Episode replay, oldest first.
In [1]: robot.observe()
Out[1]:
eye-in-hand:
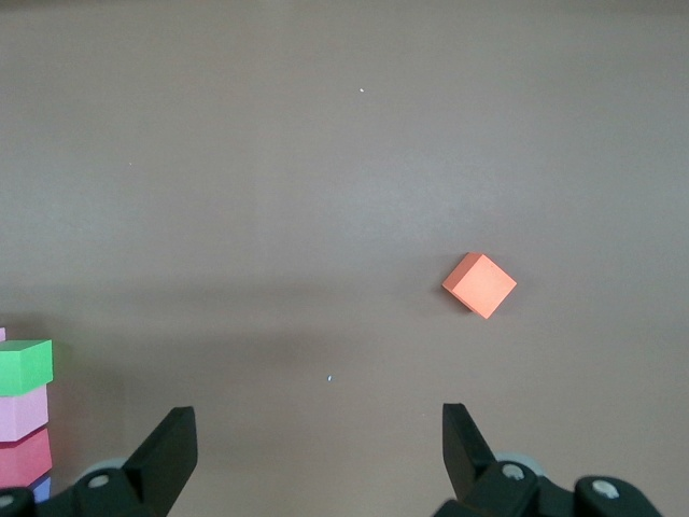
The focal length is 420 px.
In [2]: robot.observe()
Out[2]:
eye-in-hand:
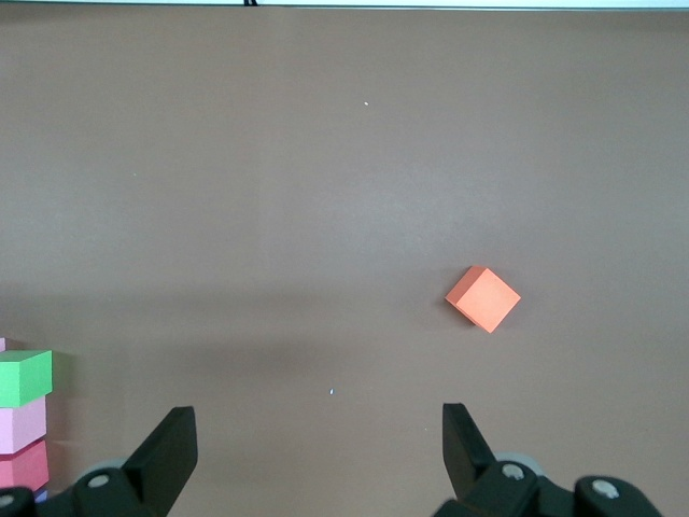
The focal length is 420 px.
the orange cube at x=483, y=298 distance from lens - 527 mm.
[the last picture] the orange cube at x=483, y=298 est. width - 75 mm.
